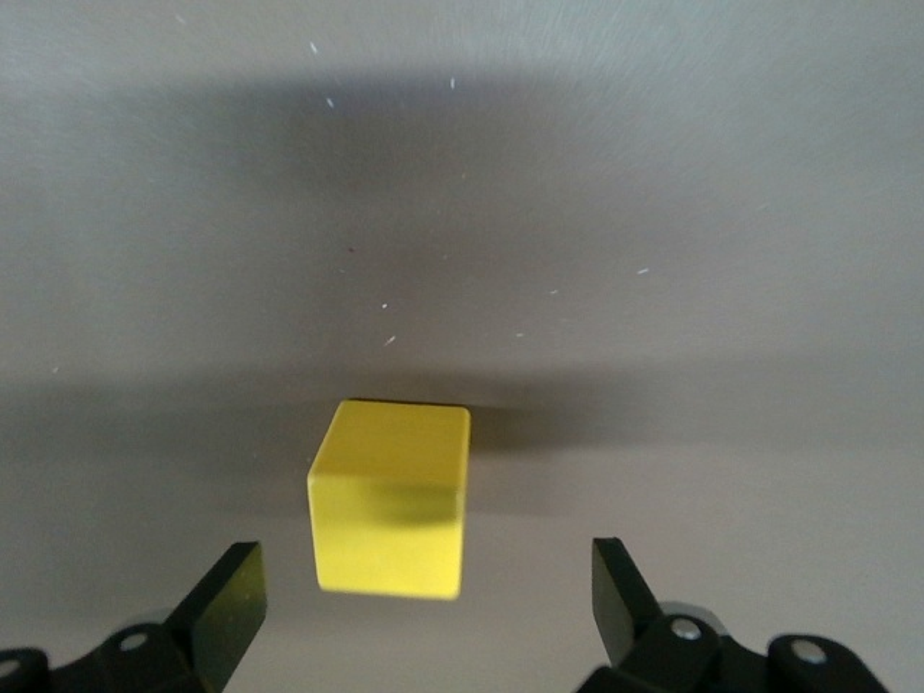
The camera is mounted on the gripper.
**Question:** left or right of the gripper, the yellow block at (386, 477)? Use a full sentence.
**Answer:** Compared with the jaws, the yellow block at (386, 477) is off to the left.

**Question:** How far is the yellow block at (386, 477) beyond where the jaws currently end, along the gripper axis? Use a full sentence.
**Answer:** Projected onto the approach axis, the distance from the fingertips to the yellow block at (386, 477) comes to 2.1 centimeters.

